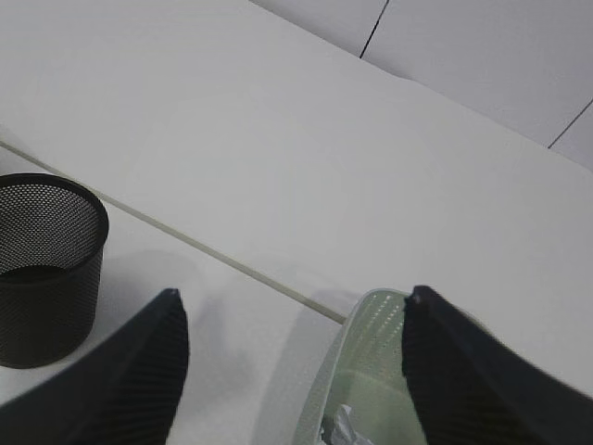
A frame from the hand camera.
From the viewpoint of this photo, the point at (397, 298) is 13.8 in away.
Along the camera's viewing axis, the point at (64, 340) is 12.0 in out.
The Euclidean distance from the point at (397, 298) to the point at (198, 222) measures 8.2 in.
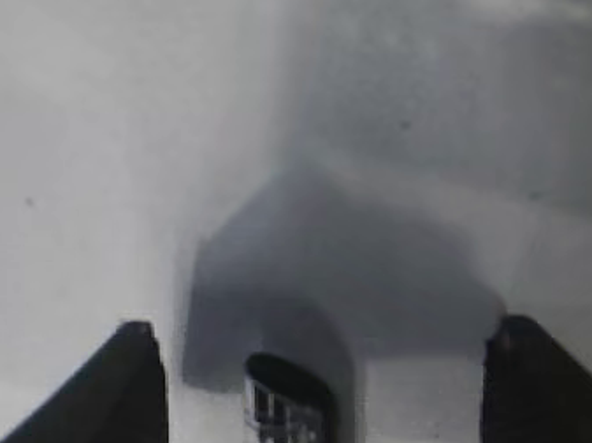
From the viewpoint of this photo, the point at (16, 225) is 5.2 in away.
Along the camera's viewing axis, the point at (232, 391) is 5.2 in out.
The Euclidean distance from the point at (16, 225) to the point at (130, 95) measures 1.1 in.
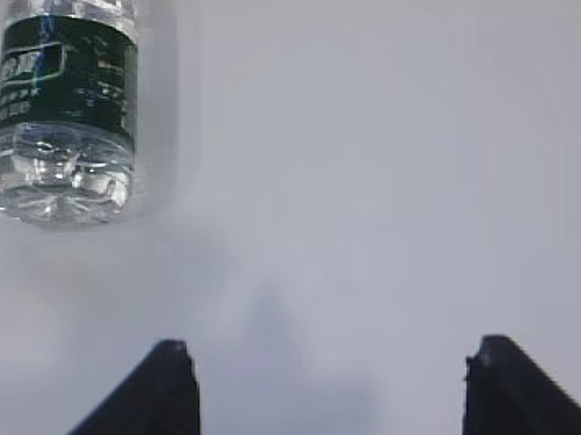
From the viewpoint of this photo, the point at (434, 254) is 15.2 in away.
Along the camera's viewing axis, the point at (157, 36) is 16.8 in out.
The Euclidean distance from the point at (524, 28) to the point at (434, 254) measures 5.6 in.
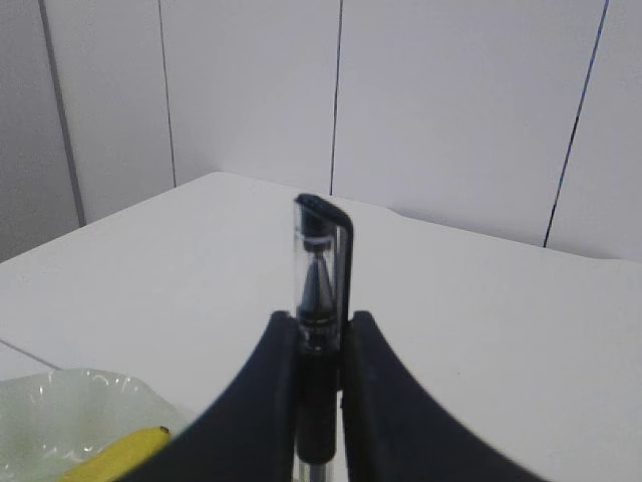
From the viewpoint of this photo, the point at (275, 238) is 32.2 in away.
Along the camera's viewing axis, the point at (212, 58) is 39.8 in out.
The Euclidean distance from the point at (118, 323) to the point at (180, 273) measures 5.0 in.
